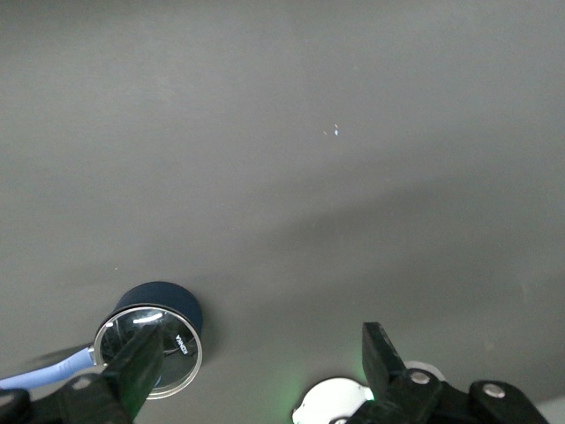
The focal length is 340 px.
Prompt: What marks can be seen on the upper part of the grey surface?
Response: A few tiny white specks

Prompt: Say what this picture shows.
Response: It shows a mostly bare grey surface with a dark blue, light-handled round container at the lower left and black gripper fingers along the bottom.

Prompt: camera to pixel (x=309, y=300) distance pls
Roughly is fine.
Response: Approximately 0.66 m.

Prompt: Which is nearer to the camera, would you say: pixel (x=472, y=353) or the dark blue pot at (x=163, y=296)?
Response: The dark blue pot at (x=163, y=296).

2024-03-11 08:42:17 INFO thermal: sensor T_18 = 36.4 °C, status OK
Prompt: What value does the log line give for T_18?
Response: The log line gives T_18 as 36.4 °C.

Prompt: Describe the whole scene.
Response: A plain grey surface fills most of the view, with a few tiny pale specks on it. At the lower left is a dark blue round container with a shiny, clear-looking round face and a light blue handle. Black gripper fingers reach in from the bottom edge, and a white rounded object with a green glow beside it sits near the right one.

